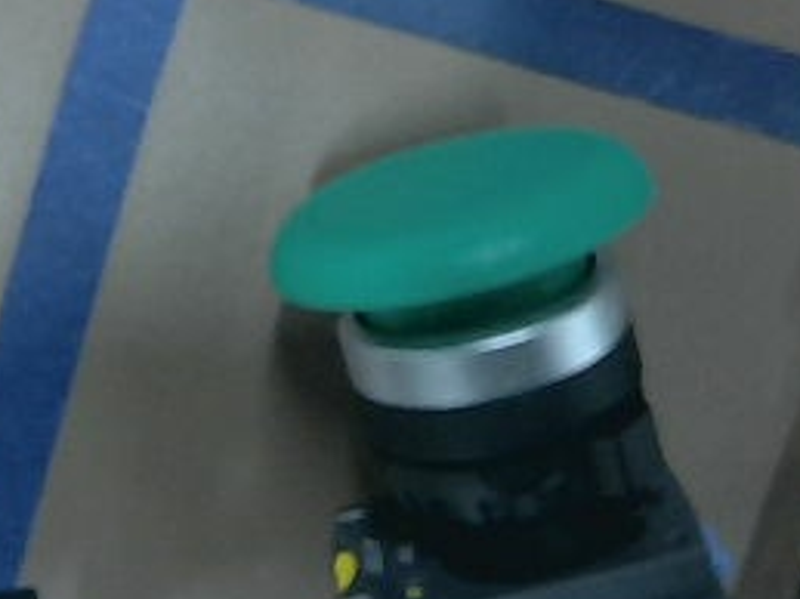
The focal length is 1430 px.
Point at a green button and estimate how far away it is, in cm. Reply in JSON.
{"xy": [467, 217], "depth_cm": 13.0}
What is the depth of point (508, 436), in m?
0.13
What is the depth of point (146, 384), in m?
0.16
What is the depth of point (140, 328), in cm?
16.4
